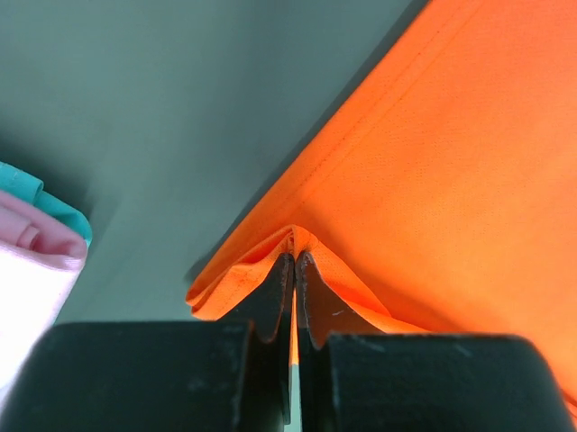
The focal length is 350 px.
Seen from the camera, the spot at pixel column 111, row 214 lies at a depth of 17.2 centimeters.
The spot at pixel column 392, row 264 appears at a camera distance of 19.1 centimeters.
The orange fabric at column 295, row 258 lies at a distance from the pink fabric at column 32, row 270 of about 10.0 centimeters.
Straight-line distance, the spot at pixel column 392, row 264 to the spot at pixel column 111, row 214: 14.7 centimeters.
